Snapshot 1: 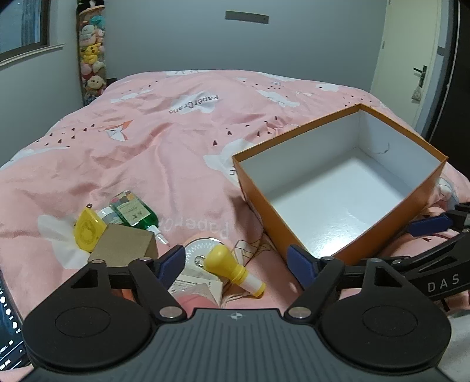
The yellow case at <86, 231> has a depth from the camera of 0.241 metres.
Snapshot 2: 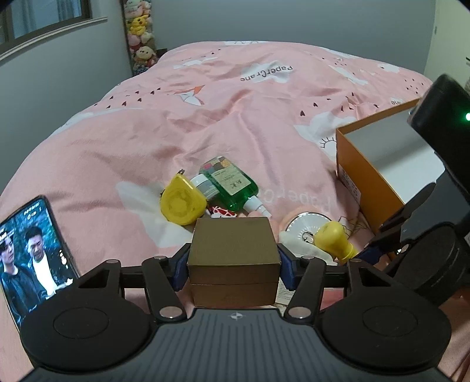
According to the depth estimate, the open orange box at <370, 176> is 0.241 metres from the camera.
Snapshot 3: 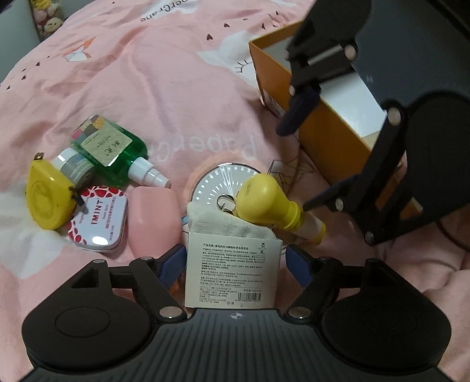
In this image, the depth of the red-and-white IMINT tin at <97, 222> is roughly 0.148 metres.
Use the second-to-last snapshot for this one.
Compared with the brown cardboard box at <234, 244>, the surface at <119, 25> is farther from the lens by 1.181 metres.
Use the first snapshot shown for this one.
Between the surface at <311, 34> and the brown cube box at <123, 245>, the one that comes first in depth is the brown cube box at <123, 245>.
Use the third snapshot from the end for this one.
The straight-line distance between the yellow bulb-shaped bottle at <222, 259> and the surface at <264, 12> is 2.293 metres.
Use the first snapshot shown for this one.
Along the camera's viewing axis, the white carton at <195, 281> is 0.239 metres out.
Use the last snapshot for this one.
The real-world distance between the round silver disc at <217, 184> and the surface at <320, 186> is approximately 0.117 metres.
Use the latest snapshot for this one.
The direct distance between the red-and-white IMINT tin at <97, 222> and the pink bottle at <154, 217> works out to 0.051 metres.
